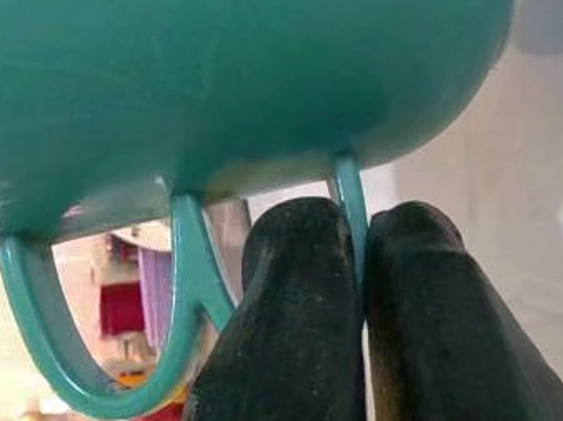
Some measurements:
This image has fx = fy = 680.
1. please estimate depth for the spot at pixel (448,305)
Roughly 6.8 cm.
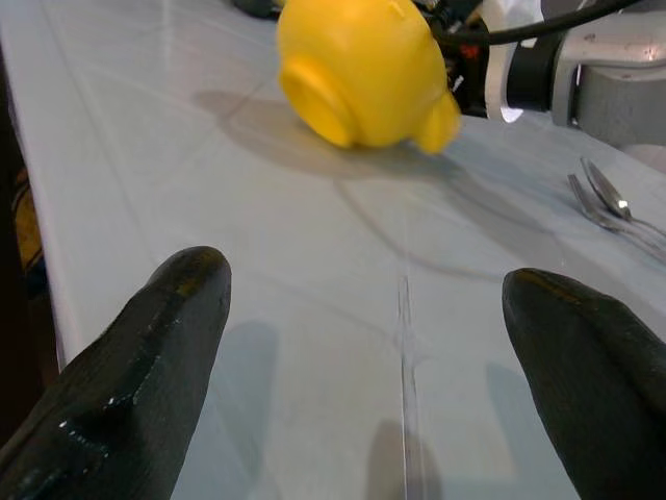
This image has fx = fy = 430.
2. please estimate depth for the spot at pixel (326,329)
Roughly 14.2 cm.
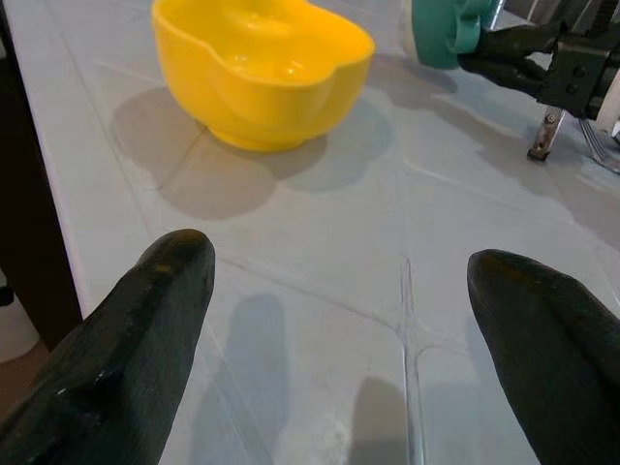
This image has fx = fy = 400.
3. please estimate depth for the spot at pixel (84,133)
Roughly 19.4 cm.
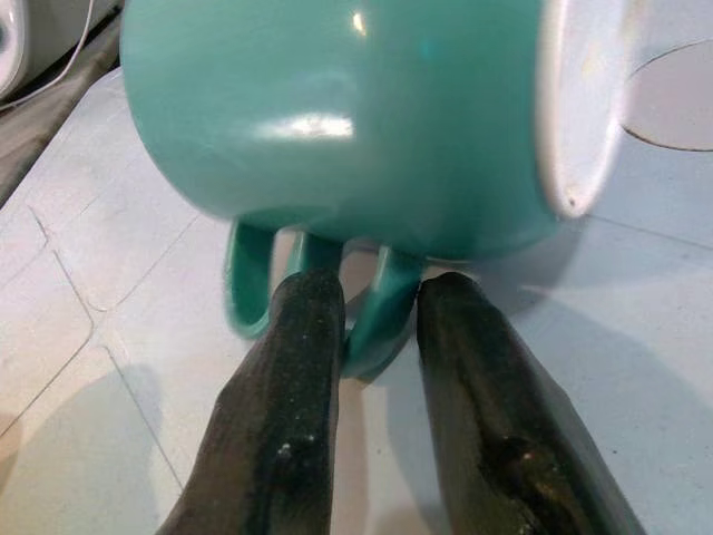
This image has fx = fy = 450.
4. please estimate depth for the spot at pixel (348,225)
Roughly 8.8 cm.
